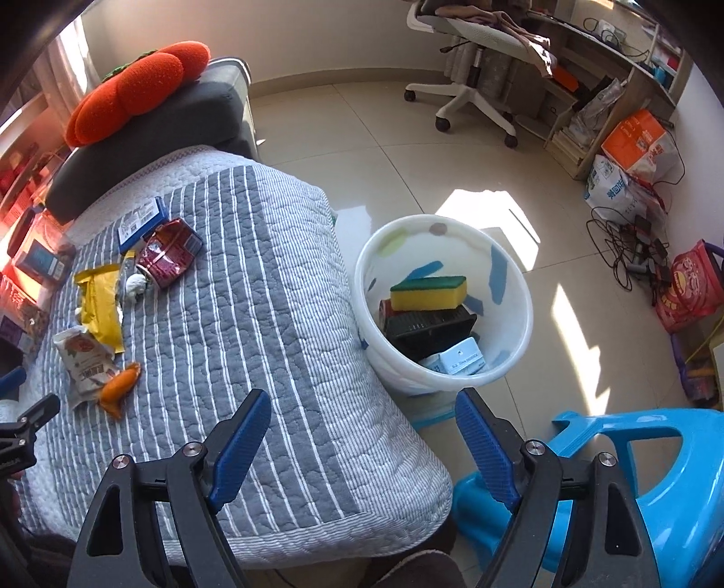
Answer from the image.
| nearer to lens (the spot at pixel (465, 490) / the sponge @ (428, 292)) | The sponge @ (428, 292) |
